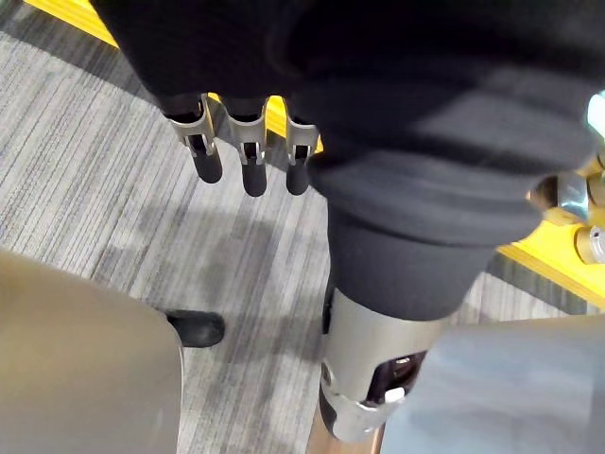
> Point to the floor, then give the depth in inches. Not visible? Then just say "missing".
x=122, y=218, 21.1 inches
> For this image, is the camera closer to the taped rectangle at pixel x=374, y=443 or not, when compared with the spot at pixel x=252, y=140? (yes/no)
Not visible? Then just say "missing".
missing
